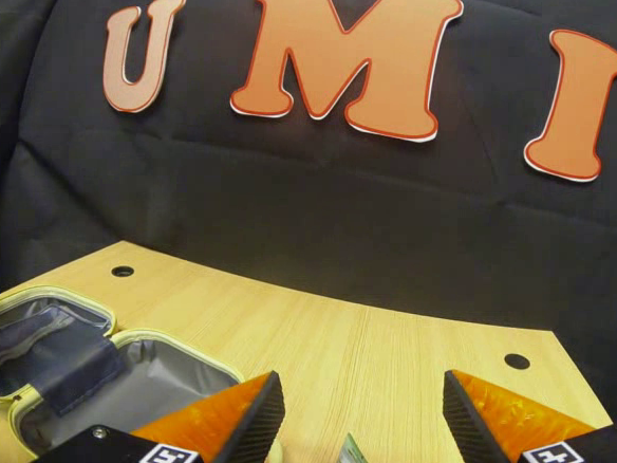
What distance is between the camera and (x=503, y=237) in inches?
20.09

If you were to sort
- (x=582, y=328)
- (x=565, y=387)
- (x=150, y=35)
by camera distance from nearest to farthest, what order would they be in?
1. (x=565, y=387)
2. (x=582, y=328)
3. (x=150, y=35)

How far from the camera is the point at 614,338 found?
1.588 ft

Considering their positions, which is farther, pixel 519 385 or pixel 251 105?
pixel 251 105

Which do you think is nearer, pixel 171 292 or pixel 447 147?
pixel 447 147

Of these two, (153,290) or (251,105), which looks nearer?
(251,105)

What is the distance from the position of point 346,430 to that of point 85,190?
3.076 feet

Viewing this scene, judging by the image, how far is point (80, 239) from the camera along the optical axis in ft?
2.70

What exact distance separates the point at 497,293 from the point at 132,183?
854 mm

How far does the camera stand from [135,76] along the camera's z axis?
629 millimetres

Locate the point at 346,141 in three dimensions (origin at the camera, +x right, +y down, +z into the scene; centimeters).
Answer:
(6.0, -17.1, 54.1)

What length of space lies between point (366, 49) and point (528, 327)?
676 mm

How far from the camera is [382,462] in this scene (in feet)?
0.98

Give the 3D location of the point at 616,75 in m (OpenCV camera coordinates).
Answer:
(0.503, -0.305, 0.323)

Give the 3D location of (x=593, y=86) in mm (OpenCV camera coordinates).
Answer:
(452, -275, 352)

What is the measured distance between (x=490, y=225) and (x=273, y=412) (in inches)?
20.10

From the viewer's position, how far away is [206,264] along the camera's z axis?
29.90 inches

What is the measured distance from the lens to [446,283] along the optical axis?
584 mm

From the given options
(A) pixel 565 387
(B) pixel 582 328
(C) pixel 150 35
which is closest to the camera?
(A) pixel 565 387

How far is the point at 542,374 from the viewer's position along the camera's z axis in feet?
1.43

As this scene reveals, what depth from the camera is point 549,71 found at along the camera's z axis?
1.232ft

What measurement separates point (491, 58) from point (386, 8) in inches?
7.69

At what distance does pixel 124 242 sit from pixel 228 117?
0.52 metres
